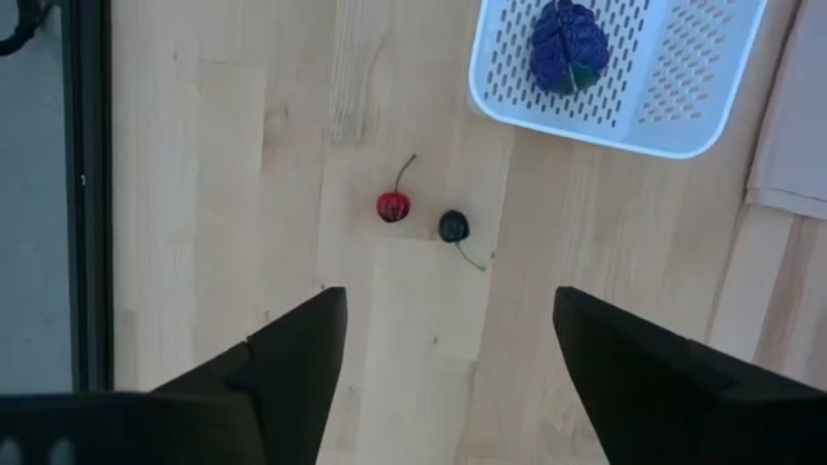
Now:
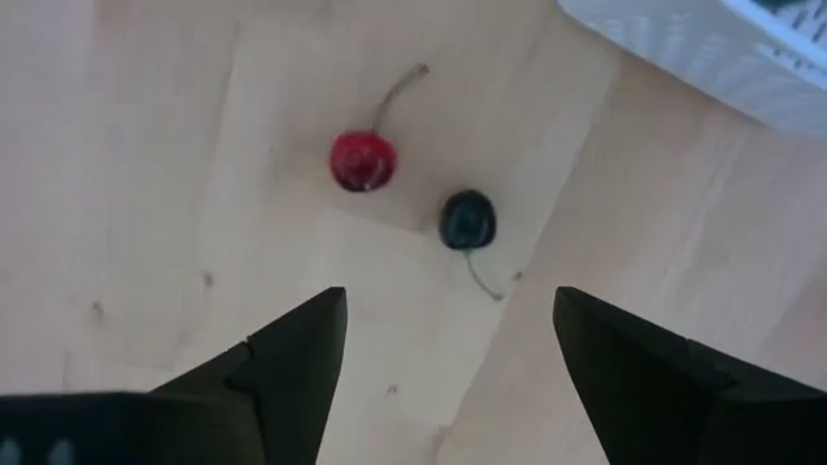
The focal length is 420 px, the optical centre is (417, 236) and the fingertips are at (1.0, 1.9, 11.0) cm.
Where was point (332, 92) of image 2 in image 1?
[372, 175]
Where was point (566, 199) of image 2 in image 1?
[507, 206]
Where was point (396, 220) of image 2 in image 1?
[416, 235]
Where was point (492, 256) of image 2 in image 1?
[472, 243]
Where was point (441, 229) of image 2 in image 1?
[440, 233]
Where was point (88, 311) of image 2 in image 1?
[260, 316]
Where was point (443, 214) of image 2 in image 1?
[439, 225]
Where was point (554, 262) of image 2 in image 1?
[513, 246]
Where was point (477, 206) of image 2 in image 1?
[456, 217]
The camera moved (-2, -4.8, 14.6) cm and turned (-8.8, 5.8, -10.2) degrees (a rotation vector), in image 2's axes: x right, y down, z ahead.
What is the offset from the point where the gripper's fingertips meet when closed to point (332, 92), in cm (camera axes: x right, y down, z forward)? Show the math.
Match in image 1: (372, 175)
Lens distortion: small, but the parallax is too slight for a reliable depth
Depth by eye ≈ 16.2 cm
Right of the camera = (x - centre x) × depth / focal length = (332 - 417) × 16.2 / 420 = -3.3 cm
Down from the camera = (y - centre y) × depth / focal length = (92 - 236) × 16.2 / 420 = -5.6 cm
From the fingertips = (right, down, depth) - fingertips = (-3.3, -5.6, 16.2) - (1.0, 1.9, 11.0) = (-4.3, -7.5, 5.2) cm
Would the fingertips close on that exact spot? no
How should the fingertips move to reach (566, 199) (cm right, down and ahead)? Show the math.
Match in image 1: (507, 206)
Lens distortion: small
With the camera's turn undone = (507, 206) rotated by (8.8, -5.8, 10.2) degrees = (474, 154)
Disparity in x = 474 - 566 = -92 px
Pixels from centre = 474 - 417 = 57 px
Depth = (focal length × move right - pixels from centre × move ahead) / disparity = (420 × (-2) - 57 × 14.6) / (-92) = (-840 - 832.2) / (-92) = -1672.2 / (-92) = 18.2 cm
Right of the camera = (x - centre x) × depth / focal length = (566 - 417) × 18.2 / 420 = 6.5 cm
Down from the camera = (y - centre y) × depth / focal length = (199 - 236) × 18.2 / 420 = -1.6 cm
From the fingertips = (right, down, depth) - fingertips = (6.5, -1.6, 18.2) - (1.0, 1.9, 11.0) = (5.5, -3.5, 7.2) cm
Would the fingertips close on that exact spot? no
